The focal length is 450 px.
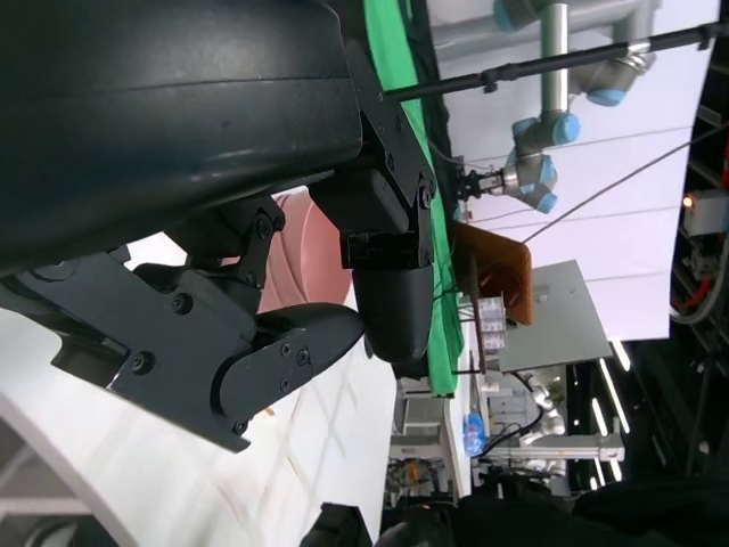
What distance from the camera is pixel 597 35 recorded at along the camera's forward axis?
1568 mm

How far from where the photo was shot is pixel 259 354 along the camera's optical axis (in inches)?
4.21

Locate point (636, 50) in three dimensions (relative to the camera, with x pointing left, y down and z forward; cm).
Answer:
(-45.1, -37.9, 75.9)

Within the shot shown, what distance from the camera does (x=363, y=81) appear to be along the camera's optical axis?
0.358ft

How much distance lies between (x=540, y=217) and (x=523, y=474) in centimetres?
175.5

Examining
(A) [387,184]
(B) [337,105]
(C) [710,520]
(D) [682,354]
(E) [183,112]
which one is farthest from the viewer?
(D) [682,354]

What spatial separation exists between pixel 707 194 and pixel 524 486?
2.704 meters

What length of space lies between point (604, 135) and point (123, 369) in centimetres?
209.2

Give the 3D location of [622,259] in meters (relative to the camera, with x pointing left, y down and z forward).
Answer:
(-1.166, -0.066, 2.077)

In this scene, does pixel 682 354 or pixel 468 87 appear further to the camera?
pixel 682 354

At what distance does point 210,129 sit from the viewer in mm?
65

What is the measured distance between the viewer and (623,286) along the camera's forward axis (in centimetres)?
214.1

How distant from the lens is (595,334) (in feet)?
4.688

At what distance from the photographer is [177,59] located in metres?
0.061

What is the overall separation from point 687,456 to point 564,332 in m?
3.825

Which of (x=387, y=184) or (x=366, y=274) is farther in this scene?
(x=366, y=274)

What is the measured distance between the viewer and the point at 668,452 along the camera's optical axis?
440.8 cm

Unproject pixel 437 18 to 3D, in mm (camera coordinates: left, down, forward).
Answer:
(-268, -1017, 1788)

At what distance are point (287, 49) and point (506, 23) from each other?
5.305 ft

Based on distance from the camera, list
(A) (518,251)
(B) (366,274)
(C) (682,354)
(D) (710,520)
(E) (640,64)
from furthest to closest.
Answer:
(C) (682,354) > (E) (640,64) > (A) (518,251) > (D) (710,520) > (B) (366,274)

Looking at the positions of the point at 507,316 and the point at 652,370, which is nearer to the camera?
the point at 507,316

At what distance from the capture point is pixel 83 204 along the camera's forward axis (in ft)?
0.185

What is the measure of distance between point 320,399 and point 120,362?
50.6 cm
